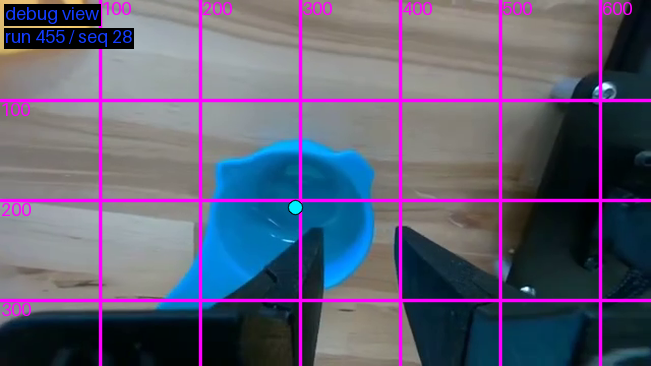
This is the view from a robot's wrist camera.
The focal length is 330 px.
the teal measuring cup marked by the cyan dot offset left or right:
3 cm left
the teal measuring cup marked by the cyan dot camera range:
19 cm
